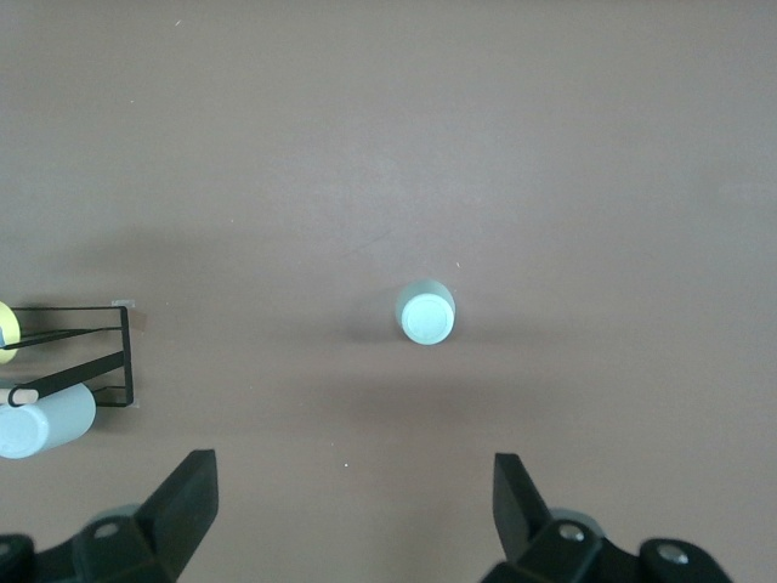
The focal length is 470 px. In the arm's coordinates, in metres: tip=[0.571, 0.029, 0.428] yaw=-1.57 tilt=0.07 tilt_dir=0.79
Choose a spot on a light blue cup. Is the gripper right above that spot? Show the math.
Light blue cup: pixel (425, 304)
Spot straight below the gripper: (396, 317)
Gap right in the picture ≈ 0.034 m
Gap up in the picture ≈ 0.024 m
Picture right, in the arm's axes = (cos(yaw), sin(yaw)) = (cos(-1.57), sin(-1.57)) = (0.001, -1.000)
Picture up, in the arm's axes = (-sin(yaw), cos(yaw)) = (1.000, 0.001)
Move = gap right × picture right + gap up × picture up = 0.034 × (0.001, -1.000) + 0.024 × (1.000, 0.001) = (0.024, -0.034) m
Target = tip + move = (0.571, 0.029) + (0.024, -0.034) = (0.595, -0.005) m
Distance to move = √(0.024² + (-0.034)²) = 0.042 m
Lined up (within 0.02 m)? 0.042 ≥ 0.02, so no
